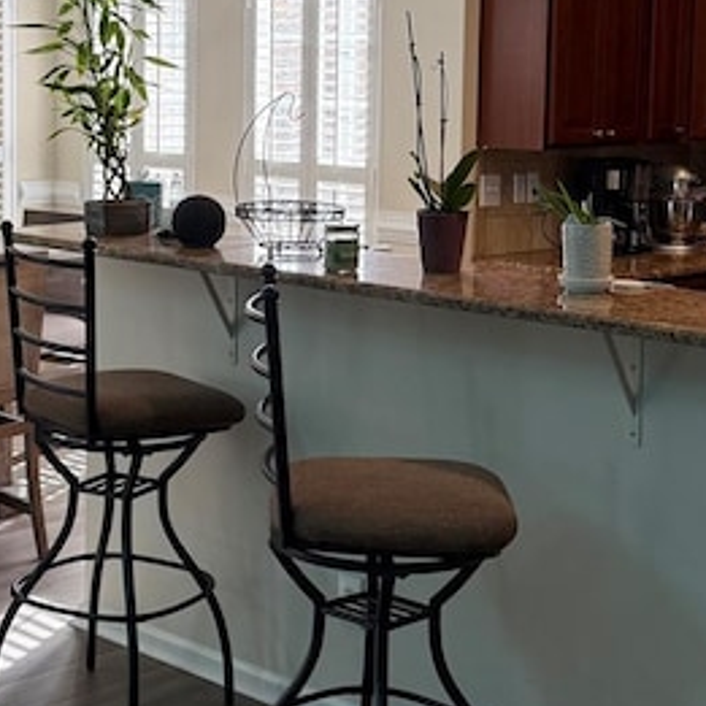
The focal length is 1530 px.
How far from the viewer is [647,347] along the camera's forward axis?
312 centimetres

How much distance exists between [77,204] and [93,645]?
3.98m

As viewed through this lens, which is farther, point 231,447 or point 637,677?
point 231,447

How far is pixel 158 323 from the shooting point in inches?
160

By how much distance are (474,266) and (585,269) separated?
662mm

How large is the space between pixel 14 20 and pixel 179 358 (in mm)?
3881

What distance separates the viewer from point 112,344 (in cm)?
418

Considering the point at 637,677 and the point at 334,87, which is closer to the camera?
the point at 637,677

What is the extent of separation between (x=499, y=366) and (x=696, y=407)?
18.6 inches

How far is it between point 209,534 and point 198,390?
0.61 metres

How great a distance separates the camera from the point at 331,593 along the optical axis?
12.4 feet

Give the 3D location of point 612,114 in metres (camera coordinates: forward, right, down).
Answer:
(5.98, 1.01, -0.93)

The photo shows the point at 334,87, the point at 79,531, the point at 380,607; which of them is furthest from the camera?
the point at 334,87

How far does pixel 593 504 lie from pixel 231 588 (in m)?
1.13

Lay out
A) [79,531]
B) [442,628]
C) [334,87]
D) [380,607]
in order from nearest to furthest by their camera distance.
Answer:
[380,607], [442,628], [79,531], [334,87]

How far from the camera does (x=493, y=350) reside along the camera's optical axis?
3381 mm

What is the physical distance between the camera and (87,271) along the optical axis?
3.32 m

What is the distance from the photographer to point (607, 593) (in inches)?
129

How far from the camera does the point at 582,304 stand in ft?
10.1

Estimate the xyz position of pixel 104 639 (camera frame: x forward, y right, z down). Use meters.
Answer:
(4.25, -0.68, 0.78)

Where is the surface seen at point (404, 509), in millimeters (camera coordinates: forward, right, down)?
(2777, 89, 275)

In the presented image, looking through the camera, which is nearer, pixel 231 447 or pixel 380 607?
pixel 380 607

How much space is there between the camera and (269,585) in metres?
3.91
